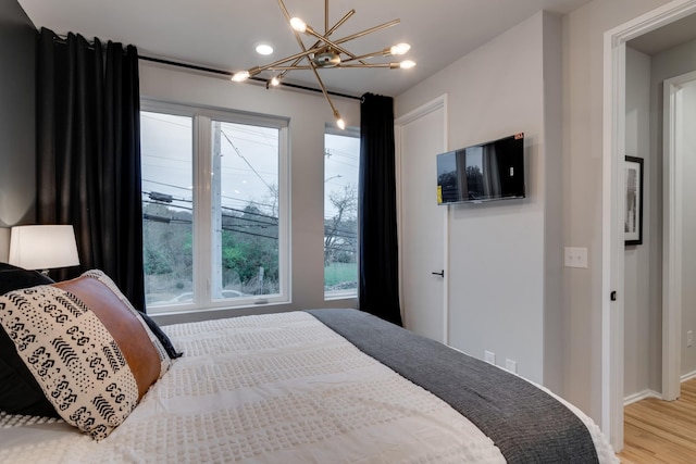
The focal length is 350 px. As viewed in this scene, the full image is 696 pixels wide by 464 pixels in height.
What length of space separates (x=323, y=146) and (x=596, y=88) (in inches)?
85.0

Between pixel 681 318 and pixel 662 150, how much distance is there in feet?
4.59

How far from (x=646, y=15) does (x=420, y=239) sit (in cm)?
218

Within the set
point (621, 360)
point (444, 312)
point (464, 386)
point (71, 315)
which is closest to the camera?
point (71, 315)

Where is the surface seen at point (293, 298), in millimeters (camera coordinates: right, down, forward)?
(-511, 617, 3246)

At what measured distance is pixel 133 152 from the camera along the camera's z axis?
2.59 m

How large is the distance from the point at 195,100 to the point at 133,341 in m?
2.34

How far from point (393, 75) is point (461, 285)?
1.93m

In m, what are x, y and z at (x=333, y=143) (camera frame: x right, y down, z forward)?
(-0.15, -0.92, 3.65)

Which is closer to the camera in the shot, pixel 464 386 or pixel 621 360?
pixel 464 386

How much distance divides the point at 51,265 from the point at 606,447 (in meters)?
2.65

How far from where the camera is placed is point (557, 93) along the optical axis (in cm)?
223

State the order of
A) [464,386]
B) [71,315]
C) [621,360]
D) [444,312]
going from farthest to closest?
[444,312]
[621,360]
[464,386]
[71,315]

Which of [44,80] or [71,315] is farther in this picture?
[44,80]

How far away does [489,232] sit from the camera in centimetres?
259

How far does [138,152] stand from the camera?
262 centimetres

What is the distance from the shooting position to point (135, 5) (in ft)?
7.07

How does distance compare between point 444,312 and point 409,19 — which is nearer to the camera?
point 409,19

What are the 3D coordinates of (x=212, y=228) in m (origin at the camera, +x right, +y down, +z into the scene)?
(-1.20, -0.03, 3.09)

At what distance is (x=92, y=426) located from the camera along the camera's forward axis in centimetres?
94

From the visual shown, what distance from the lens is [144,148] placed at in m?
2.88

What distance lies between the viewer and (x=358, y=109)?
3561 mm

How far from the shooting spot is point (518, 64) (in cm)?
236
